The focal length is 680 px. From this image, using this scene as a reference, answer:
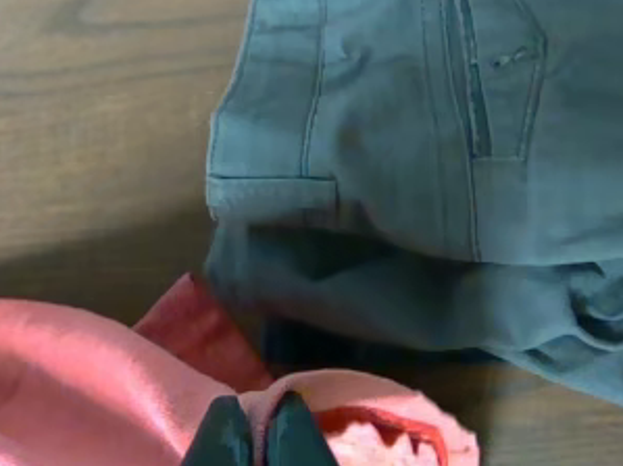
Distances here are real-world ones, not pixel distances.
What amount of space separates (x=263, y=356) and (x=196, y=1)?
0.679 feet

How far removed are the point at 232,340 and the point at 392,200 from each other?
0.396 ft

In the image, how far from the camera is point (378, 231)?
0.236 meters

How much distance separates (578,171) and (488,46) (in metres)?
0.074

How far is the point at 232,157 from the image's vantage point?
248mm

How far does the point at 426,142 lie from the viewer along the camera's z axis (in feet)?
0.803

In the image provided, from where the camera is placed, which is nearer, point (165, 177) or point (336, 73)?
point (336, 73)

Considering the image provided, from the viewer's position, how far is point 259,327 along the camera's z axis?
1.058ft

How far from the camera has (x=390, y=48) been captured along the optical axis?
28.4 cm

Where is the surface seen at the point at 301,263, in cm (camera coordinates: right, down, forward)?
(-0.4, 1.1, 25.2)

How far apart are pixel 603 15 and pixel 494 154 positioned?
74 mm

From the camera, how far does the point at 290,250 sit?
254mm

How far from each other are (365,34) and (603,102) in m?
0.100

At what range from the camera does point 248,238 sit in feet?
0.856

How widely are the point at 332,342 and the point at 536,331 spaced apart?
105 millimetres

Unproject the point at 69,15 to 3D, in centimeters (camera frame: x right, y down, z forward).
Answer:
(-15.0, -13.5, 40.3)

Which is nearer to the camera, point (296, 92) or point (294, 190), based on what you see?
point (294, 190)

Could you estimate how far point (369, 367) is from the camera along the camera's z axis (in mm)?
326

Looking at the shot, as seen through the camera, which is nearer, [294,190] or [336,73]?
[294,190]

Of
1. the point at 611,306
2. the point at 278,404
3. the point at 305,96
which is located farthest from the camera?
the point at 305,96

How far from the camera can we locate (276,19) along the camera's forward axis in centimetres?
30.2

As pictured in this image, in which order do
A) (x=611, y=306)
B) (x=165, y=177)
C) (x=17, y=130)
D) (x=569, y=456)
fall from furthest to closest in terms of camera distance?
(x=17, y=130), (x=165, y=177), (x=569, y=456), (x=611, y=306)

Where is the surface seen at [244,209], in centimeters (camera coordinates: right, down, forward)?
(-2.5, -0.9, 25.2)
